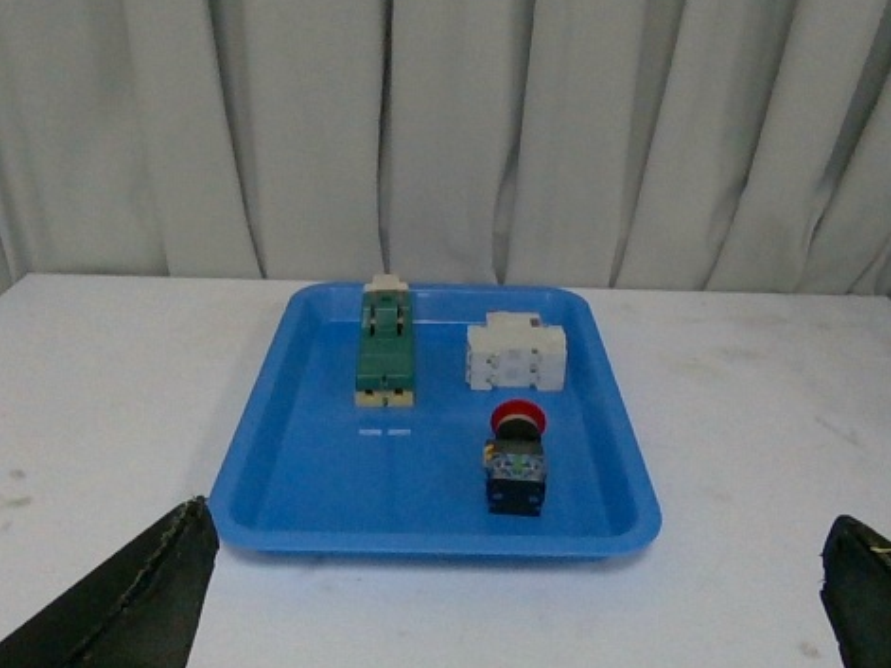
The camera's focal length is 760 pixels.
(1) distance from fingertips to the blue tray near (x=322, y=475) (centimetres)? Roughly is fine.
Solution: Approximately 42 cm.
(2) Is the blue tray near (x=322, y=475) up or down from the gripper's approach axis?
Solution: Down.
